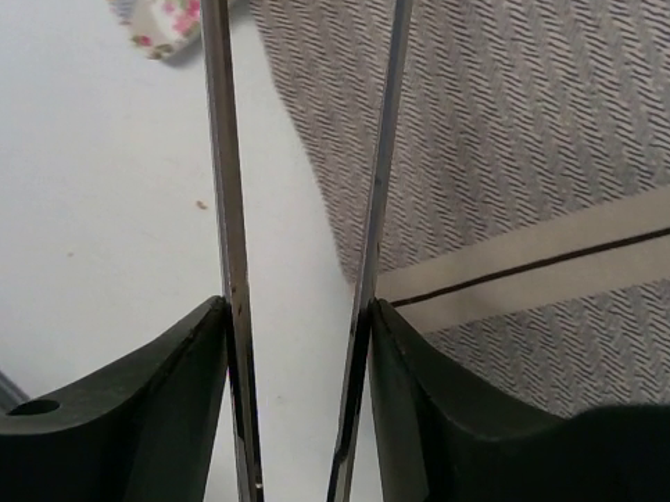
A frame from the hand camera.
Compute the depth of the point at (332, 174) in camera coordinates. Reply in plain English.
Seen from the camera, the point at (332, 174) lies at a depth of 0.228 m.
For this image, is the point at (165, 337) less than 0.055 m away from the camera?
no
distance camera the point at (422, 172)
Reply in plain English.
The distance from the camera to the point at (422, 172) is 0.207 m.
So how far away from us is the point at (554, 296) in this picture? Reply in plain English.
Looking through the camera, the point at (554, 296) is about 0.192 m away.
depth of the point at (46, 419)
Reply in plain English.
From where the picture was taken, the point at (46, 419) is about 0.066 m away.
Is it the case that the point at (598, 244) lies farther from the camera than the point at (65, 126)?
no
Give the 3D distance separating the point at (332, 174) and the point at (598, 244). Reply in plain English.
The straight-line distance between the point at (332, 174) and the point at (598, 244) is 0.105 m.
